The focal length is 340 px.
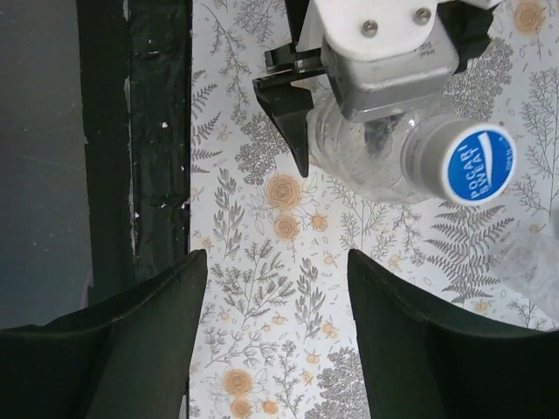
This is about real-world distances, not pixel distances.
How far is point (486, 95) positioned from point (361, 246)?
0.693ft

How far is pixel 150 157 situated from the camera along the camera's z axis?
398 mm

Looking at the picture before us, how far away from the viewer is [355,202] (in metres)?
0.393

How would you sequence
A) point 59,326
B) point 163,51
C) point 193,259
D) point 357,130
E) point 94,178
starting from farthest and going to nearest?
point 94,178, point 163,51, point 357,130, point 193,259, point 59,326

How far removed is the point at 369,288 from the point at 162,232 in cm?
34.7

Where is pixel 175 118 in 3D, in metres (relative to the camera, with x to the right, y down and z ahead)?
(-0.118, -0.108, 0.388)

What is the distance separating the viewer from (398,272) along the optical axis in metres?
0.407

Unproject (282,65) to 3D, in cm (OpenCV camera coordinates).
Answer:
(0.2, -9.7, 22.6)

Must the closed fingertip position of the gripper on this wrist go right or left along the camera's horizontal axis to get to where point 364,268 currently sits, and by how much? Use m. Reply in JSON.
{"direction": "right", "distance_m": 0.031}

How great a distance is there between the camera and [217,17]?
1.184ft

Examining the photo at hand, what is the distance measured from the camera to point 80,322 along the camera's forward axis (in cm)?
7.1

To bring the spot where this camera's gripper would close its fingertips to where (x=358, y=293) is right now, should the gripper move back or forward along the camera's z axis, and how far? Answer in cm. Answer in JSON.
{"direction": "back", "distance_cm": 2.2}

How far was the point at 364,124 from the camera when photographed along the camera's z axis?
0.492 ft

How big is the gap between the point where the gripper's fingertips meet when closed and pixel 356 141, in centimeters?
6.3

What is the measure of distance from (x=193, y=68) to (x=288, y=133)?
208 mm

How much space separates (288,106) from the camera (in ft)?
0.590

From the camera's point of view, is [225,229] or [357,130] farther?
[225,229]

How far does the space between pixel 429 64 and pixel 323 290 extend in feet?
1.079

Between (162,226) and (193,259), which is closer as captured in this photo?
(193,259)

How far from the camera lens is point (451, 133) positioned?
0.381 feet

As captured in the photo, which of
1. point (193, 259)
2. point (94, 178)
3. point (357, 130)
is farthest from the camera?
point (94, 178)

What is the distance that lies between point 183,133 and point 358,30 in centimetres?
30.4

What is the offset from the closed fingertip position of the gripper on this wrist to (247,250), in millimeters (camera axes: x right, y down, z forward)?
(-37, 25, 262)

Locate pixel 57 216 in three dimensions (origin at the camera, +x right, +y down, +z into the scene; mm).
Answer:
(-274, 4, 418)

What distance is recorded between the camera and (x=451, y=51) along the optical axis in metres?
0.123

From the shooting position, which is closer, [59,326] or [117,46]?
[59,326]

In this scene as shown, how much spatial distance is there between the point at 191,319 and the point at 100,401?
58 millimetres
